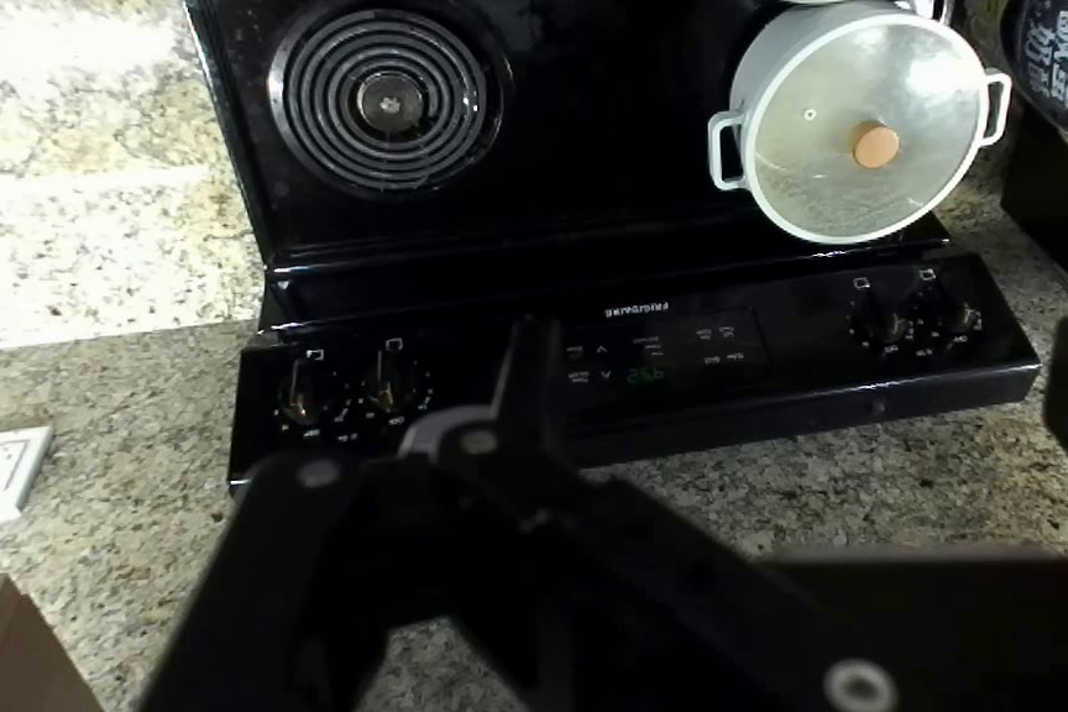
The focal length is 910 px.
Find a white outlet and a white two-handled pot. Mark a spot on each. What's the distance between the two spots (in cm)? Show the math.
White outlet: pixel (0, 466), depth ≈ 85.6 cm
White two-handled pot: pixel (868, 101), depth ≈ 86.3 cm
Difference across the image ≈ 89.0 cm
Depth difference = 86.3 − 85.6 = 0.7 cm
Straight-line distance = √(difference across the image² + depth difference²) = √(89.0² + 0.7²) = 89.0 cm
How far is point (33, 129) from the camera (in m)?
0.87
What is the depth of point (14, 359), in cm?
97.2
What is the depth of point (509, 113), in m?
0.89
